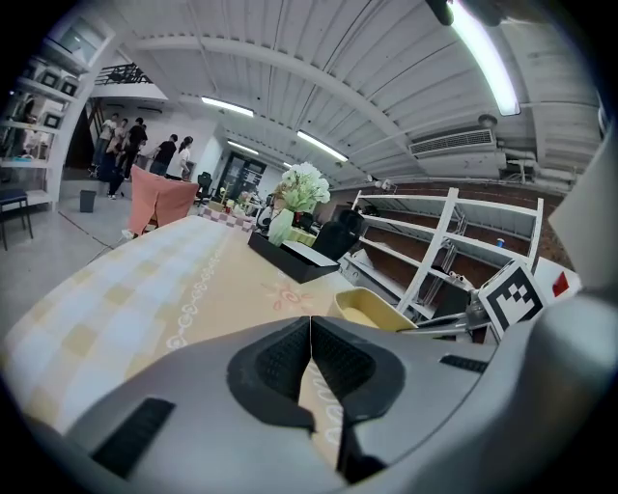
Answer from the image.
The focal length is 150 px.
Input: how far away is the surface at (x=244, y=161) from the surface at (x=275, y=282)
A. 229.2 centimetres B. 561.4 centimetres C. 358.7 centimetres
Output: B.
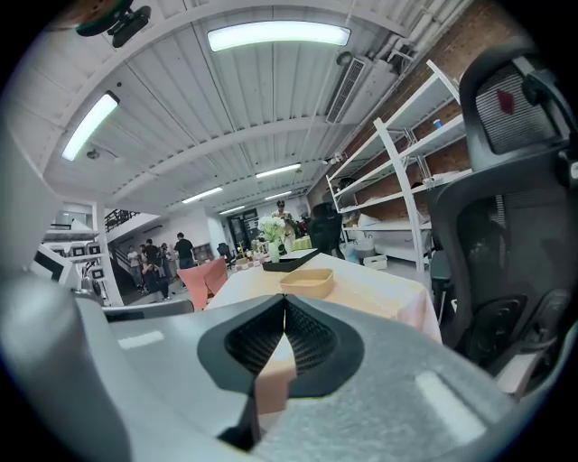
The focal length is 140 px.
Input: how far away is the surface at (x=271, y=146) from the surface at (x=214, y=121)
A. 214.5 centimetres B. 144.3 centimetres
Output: B.
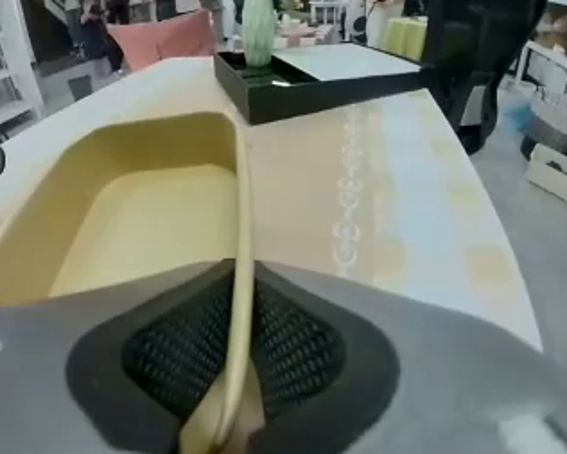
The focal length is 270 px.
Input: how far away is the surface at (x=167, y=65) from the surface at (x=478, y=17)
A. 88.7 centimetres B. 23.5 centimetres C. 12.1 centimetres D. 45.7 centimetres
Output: A.
